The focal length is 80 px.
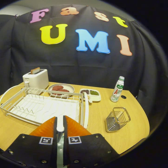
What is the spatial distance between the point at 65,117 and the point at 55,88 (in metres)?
0.494

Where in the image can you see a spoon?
(60, 127)

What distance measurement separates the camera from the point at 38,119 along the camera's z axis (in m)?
0.258

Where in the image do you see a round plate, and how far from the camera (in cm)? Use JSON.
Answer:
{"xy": [70, 88], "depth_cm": 62.2}

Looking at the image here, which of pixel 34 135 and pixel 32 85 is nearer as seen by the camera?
pixel 34 135

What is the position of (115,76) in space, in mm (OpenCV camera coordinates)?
(360, -92, 819)

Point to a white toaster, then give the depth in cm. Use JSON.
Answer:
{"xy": [35, 79], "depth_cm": 41.4}

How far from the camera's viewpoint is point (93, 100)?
0.495m

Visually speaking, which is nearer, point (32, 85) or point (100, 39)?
point (32, 85)

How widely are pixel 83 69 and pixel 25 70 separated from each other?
2.178 ft

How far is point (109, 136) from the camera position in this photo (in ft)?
0.796

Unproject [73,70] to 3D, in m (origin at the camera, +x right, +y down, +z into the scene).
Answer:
(-0.101, -0.169, 0.781)

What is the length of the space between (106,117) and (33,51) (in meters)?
0.944

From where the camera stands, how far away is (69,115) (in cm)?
33.2

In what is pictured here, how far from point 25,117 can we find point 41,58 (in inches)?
27.40

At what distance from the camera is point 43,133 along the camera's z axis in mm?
64

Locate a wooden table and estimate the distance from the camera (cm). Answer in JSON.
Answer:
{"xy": [7, 126], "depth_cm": 15.6}

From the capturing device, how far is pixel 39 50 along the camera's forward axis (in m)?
0.647

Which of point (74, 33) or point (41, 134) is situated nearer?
point (41, 134)

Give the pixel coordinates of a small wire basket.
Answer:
(117, 119)

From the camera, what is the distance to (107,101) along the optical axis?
526 mm

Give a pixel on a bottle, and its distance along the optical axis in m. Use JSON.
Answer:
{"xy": [117, 89], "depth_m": 0.491}

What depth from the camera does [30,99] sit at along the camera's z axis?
38.0 centimetres
